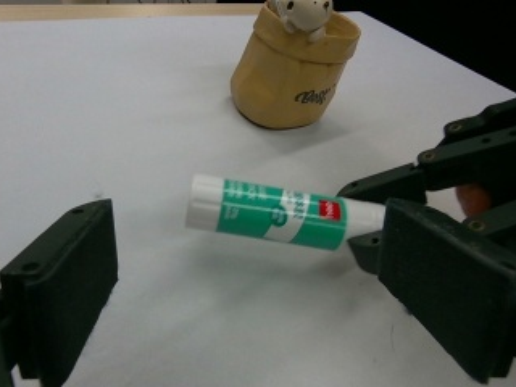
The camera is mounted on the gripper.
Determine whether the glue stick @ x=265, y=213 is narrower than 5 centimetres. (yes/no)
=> Yes.
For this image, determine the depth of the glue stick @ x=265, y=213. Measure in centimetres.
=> Around 15.1 centimetres.
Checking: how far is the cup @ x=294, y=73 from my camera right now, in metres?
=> Around 0.247 metres.
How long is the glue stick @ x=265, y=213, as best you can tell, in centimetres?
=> Around 8.3 centimetres.
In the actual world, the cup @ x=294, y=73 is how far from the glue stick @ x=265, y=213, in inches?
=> Around 5.4 inches.
